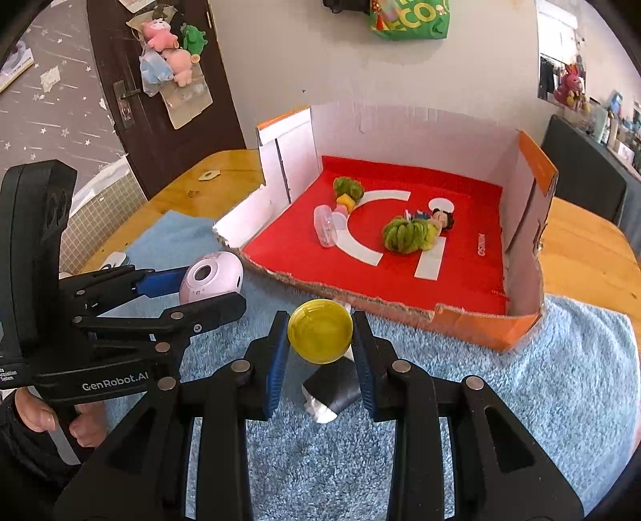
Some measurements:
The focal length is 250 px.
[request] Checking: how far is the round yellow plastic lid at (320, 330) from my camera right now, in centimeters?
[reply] It's roughly 11.0 cm from the lens.
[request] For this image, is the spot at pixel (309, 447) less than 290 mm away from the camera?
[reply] Yes
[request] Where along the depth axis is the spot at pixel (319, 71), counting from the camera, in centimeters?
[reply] The camera is 102.3 cm from the spot at pixel (319, 71).
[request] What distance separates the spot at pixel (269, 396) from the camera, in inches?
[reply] Looks like 2.6 in.
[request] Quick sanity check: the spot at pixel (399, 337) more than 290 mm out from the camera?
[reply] No
